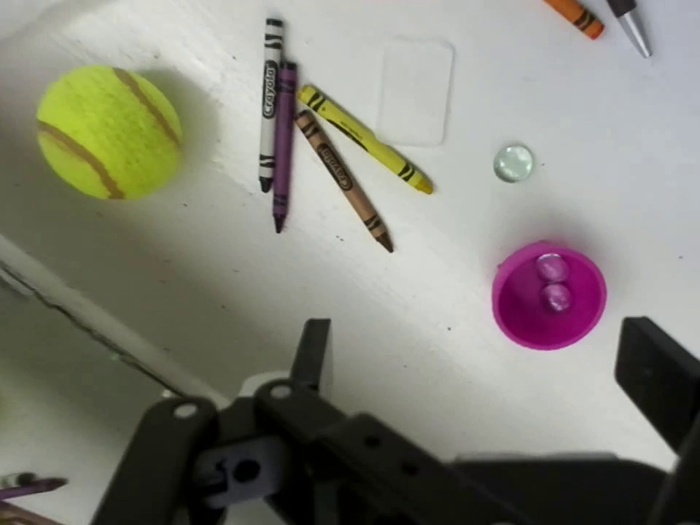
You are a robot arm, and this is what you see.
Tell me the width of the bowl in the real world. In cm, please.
I'd estimate 6.1 cm.
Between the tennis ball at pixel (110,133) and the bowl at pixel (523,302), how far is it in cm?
Around 23.4 cm.
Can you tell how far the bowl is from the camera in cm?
31.4 cm, roughly.
